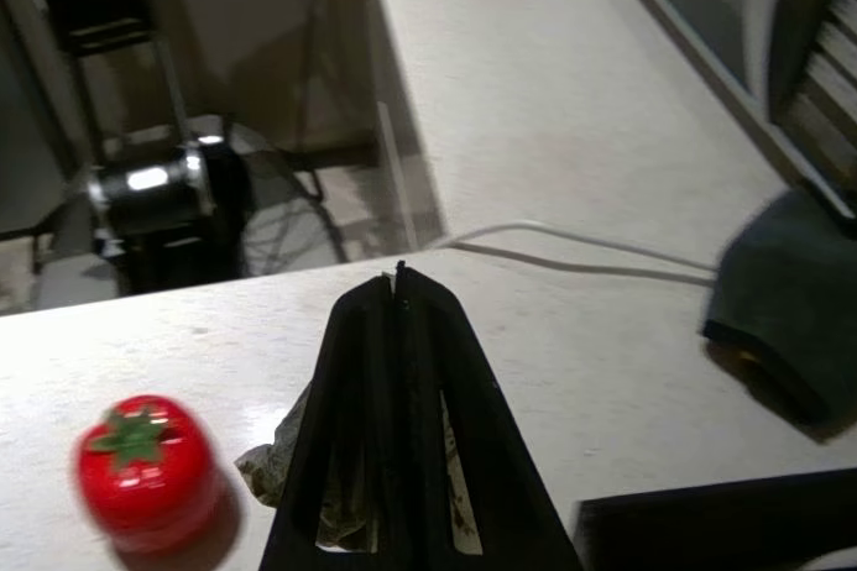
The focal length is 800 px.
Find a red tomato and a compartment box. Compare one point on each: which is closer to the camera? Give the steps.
Red tomato: at (144, 473), depth ≈ 39.0 cm
Compartment box: at (785, 528), depth ≈ 30.7 cm
Depths: 30.7 < 39.0
Closer to the camera: compartment box
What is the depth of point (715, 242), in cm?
52.5
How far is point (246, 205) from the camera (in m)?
1.55
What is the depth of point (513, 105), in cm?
65.5
